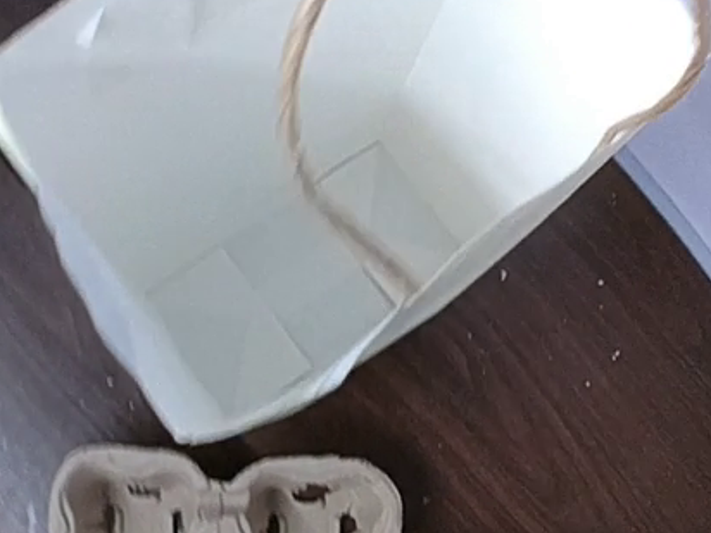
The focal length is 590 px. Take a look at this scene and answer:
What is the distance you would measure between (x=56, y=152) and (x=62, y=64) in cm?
3.9

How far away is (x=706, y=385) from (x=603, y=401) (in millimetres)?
113

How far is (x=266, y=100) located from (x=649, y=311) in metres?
0.353

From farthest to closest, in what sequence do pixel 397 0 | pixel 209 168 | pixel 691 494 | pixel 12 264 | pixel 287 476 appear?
pixel 691 494
pixel 12 264
pixel 287 476
pixel 209 168
pixel 397 0

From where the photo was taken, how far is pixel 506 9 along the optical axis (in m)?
0.250

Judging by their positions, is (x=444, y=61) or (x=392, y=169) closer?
(x=444, y=61)

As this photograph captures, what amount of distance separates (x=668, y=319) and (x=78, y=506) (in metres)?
0.466

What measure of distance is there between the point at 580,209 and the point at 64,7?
0.416m

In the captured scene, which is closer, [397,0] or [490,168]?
[397,0]

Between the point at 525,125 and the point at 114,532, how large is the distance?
0.350m

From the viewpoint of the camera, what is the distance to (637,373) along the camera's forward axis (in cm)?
42.6

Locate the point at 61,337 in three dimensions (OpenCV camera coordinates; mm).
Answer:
(-203, 47, 368)

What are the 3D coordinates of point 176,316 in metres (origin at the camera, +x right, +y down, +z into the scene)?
(-0.121, 0.033, 0.384)

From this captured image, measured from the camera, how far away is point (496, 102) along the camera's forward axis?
295mm

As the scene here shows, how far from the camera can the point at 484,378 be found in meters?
0.406

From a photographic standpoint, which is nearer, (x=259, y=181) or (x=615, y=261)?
(x=259, y=181)

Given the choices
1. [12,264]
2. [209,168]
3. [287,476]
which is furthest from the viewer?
[12,264]

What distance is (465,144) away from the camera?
34.2 cm

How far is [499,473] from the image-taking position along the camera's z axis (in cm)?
38.8

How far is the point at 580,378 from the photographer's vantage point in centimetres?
41.7

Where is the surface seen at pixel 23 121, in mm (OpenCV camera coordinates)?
(-93, -42, 144)

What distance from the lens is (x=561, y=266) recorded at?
17.31 inches

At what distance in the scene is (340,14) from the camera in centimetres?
24.5
